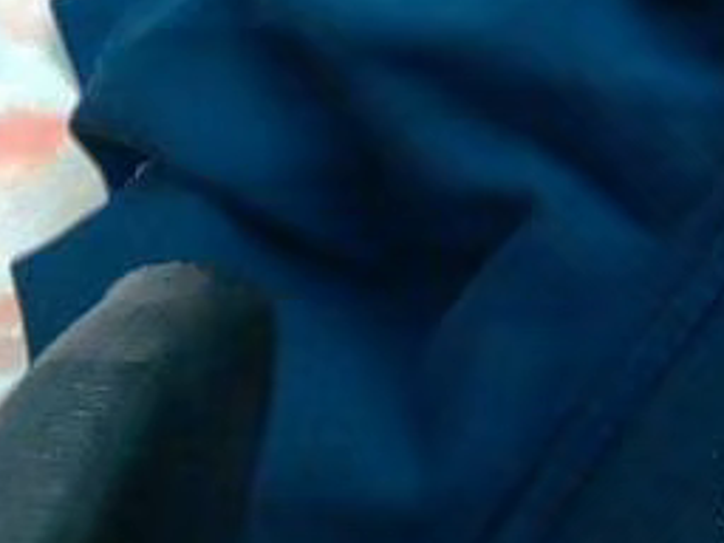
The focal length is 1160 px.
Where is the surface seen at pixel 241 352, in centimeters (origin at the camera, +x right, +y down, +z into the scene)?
(-0.9, 0.6, 8.8)

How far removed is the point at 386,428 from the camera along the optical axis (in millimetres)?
146

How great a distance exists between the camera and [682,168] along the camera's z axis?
0.399 ft

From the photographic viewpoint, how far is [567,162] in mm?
137

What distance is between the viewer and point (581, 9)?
0.14 meters

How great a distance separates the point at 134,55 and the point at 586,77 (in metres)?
0.08

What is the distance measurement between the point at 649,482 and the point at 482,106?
5.5 centimetres

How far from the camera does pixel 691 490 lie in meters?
0.11

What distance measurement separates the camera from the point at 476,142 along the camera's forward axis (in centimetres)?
14.6

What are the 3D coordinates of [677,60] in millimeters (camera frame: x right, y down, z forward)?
(37, -25, 131)

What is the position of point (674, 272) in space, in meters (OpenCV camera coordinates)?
(0.033, 0.000, 0.119)

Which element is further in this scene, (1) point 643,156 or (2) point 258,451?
(1) point 643,156

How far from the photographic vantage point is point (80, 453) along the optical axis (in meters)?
0.07

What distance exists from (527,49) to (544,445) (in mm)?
49

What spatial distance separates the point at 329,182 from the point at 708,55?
0.06m

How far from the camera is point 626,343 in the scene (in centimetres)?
12.1

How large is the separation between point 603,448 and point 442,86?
0.06 m

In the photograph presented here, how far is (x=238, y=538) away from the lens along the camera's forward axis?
3.32 inches

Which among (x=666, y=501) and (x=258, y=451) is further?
(x=666, y=501)

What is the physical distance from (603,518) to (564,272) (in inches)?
1.11
